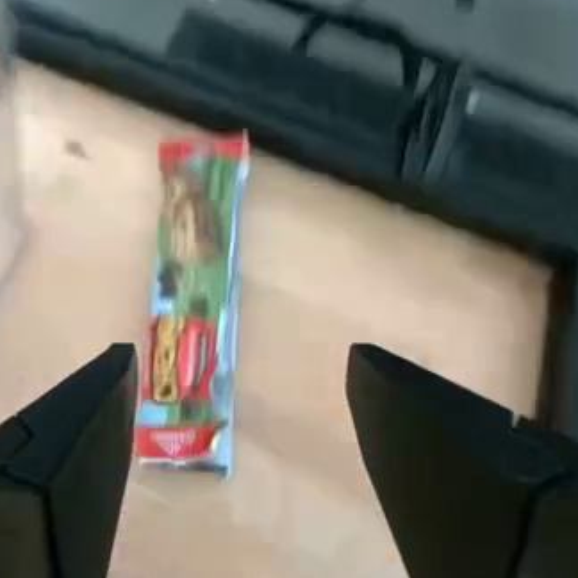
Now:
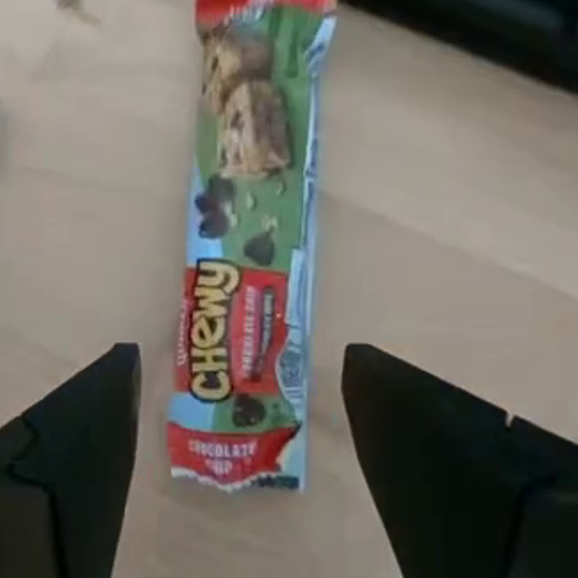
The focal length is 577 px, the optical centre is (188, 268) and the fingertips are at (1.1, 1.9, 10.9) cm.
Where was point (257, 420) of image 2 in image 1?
[196, 415]
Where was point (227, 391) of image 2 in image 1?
[176, 397]
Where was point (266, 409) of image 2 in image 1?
[202, 408]
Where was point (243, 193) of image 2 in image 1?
[188, 271]
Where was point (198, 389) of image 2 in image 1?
[158, 397]
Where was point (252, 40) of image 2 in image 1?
[196, 174]
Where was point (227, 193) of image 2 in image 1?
[178, 271]
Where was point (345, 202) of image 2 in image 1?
[256, 280]
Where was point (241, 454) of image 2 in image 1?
[185, 439]
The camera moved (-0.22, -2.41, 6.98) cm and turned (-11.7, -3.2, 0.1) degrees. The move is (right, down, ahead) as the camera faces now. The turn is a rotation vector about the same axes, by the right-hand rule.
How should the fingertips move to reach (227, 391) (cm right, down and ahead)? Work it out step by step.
Match in image 1: (176, 397)
Lens distortion: small
Corrected for the turn = (176, 397) rotated by (11.7, 3.2, -0.1) degrees = (208, 277)
Disparity in y = 277 − 391 = -114 px
Pixels from centre = 277 − 268 = 9 px
Depth = (focal length × move down − pixels from centre × move ahead) ÷ disparity = (577 × (-2.41) − 9 × 6.98) ÷ (-114) = (-1390.57 − 62.82) ÷ (-114) = -1453.39 ÷ (-114) = 12.7 cm
Right of the camera = (x − centre x) × depth ÷ focal length = (227 − 188) × 12.7 ÷ 577 = 0.9 cm
Down from the camera = (y − centre y) × depth ÷ focal length = (391 − 268) × 12.7 ÷ 577 = 2.7 cm
From the fingertips = (right, down, depth) − fingertips = (0.9, 2.7, 12.7) − (1.1, 1.9, 10.9) = (-0.2, 0.8, 1.8) cm
Is that point where the fingertips would close? maybe
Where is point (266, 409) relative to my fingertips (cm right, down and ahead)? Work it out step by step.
Match in image 1: (202, 408)
Lens distortion: small
Corrected for the turn = (202, 408) rotated by (11.7, 3.2, -0.1) degrees = (234, 288)
Disparity in y = 288 − 409 = -121 px
Pixels from centre = 288 − 268 = 20 px
Depth = (focal length × move down − pixels from centre × move ahead) ÷ disparity = (577 × (-2.41) − 20 × 6.98) ÷ (-121) = (-1390.57 − 139.6) ÷ (-121) = -1530.17 ÷ (-121) = 12.6 cm
Right of the camera = (x − centre x) × depth ÷ focal length = (266 − 188) × 12.6 ÷ 577 = 1.7 cm
Down from the camera = (y − centre y) × depth ÷ focal length = (409 − 268) × 12.6 ÷ 577 = 3.1 cm
From the fingertips = (right, down, depth) − fingertips = (1.7, 3.1, 12.6) − (1.1, 1.9, 10.9) = (0.6, 1.2, 1.7) cm
Is that point where the fingertips would close? maybe
